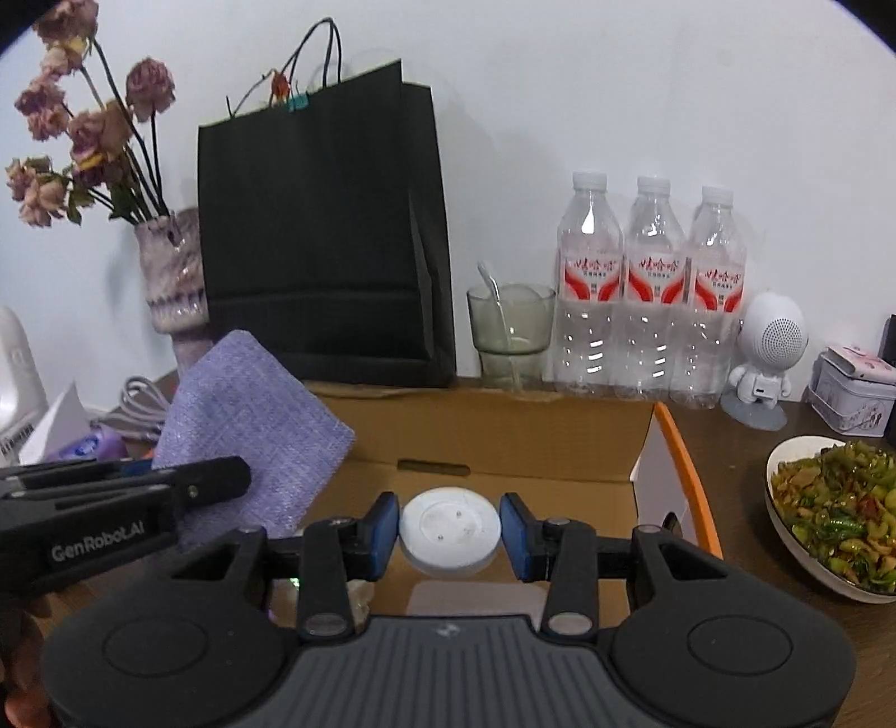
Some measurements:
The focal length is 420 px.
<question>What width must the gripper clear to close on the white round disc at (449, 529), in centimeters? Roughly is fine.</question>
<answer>3 centimeters.</answer>
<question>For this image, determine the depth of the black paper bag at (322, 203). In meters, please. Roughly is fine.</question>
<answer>0.33 meters.</answer>
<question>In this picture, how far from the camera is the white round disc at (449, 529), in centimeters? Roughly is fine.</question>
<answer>11 centimeters.</answer>
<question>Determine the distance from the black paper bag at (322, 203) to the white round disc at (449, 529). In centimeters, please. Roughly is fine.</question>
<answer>32 centimeters.</answer>
